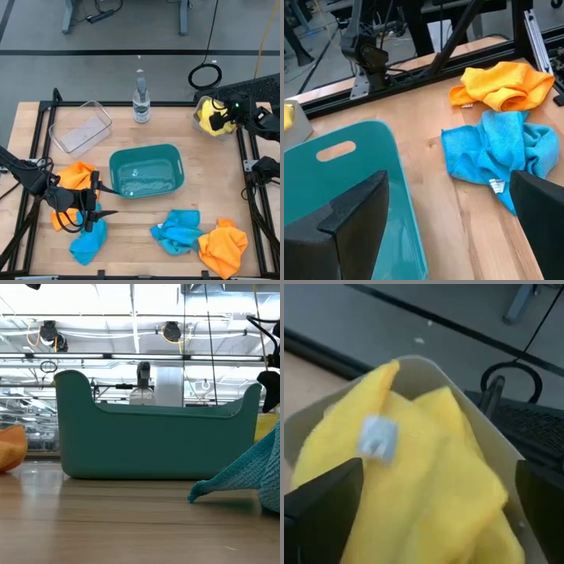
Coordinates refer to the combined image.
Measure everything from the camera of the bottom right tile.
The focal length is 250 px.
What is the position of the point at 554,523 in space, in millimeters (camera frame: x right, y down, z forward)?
(42, 32, 82)

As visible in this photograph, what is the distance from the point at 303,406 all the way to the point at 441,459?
195mm

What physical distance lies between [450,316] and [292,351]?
1538 millimetres

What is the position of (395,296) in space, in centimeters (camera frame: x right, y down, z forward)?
(-19.6, -85.2, 168.0)

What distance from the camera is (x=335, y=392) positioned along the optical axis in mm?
187

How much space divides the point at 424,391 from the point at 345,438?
0.110 m

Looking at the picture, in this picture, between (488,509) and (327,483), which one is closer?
(327,483)

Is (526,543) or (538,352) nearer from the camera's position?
(526,543)

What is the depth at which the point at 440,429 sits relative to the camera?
0.152 meters

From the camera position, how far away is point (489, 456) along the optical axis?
0.211 metres

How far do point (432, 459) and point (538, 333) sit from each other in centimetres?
187.8

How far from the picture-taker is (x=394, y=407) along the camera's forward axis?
15.0cm

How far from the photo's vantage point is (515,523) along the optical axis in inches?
8.63

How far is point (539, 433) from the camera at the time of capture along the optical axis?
0.665 m

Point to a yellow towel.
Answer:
[417, 478]

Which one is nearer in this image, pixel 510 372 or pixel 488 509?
pixel 488 509

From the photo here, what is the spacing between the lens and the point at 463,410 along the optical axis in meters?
0.205

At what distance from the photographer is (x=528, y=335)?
1705 millimetres
